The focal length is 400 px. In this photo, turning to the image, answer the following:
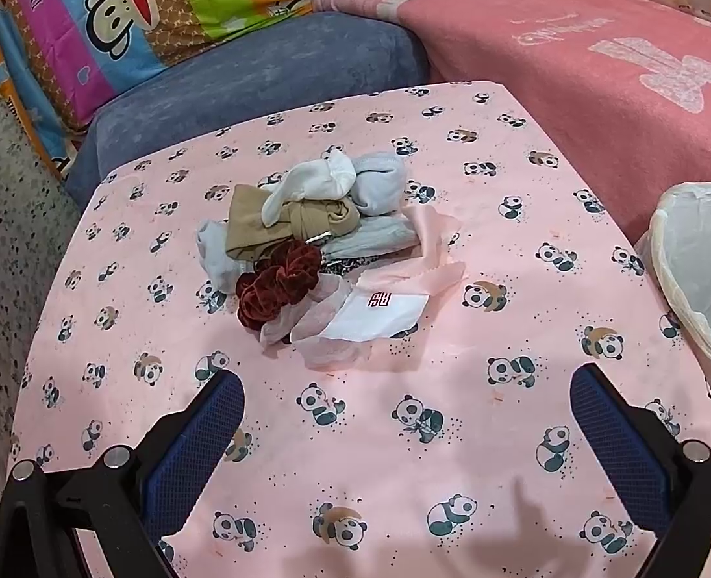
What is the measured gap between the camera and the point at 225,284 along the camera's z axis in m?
0.320

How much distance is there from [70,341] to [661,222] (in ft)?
2.037

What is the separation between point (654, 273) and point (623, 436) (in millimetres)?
290

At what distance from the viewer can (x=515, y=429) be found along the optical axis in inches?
9.46

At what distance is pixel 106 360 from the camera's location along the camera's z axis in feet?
1.111

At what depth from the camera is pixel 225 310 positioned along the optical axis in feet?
1.135

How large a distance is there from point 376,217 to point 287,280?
0.379 feet

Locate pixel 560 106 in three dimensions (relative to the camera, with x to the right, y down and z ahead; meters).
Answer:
(0.303, -0.272, 0.499)

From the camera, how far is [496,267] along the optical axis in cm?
31.8

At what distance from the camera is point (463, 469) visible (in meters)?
0.233

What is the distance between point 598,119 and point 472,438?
474 millimetres

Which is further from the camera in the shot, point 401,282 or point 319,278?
point 319,278

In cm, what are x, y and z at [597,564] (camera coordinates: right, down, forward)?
(14.0, 17.8, 17.1)

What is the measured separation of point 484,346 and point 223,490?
219 mm

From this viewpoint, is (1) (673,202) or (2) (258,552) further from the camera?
(1) (673,202)

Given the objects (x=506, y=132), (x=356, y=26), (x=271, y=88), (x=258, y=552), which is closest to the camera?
(x=258, y=552)

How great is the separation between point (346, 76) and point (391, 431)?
2.272ft

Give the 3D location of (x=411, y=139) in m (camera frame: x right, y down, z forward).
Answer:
(0.063, -0.175, 0.443)

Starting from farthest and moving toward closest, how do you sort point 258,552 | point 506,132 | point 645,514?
point 506,132, point 258,552, point 645,514

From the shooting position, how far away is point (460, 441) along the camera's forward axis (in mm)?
244

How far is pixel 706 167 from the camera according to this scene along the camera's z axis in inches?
13.15

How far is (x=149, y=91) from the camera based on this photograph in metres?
0.754

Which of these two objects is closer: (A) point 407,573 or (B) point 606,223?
(A) point 407,573
